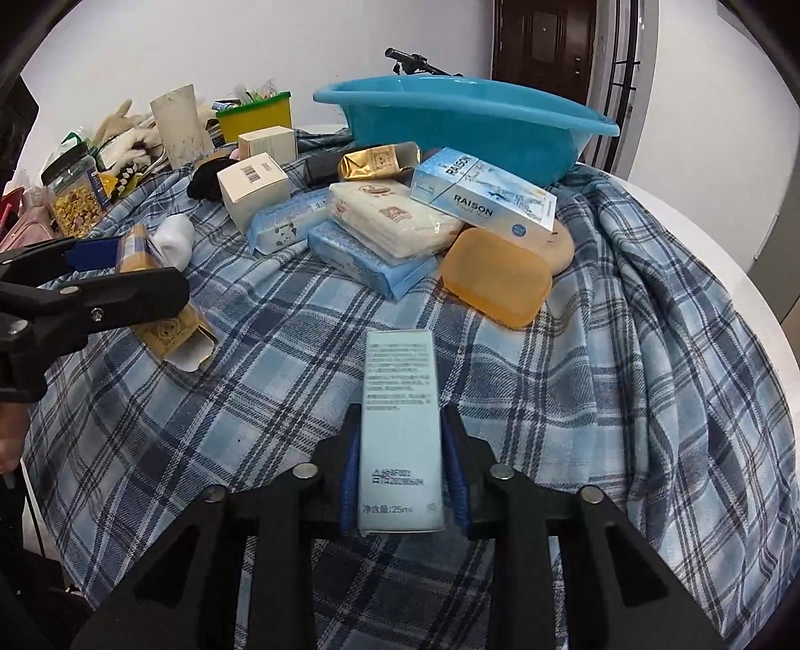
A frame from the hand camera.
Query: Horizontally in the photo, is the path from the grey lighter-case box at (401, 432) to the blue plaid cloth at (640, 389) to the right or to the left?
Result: Right
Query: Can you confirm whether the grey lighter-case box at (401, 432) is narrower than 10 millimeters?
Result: Nope
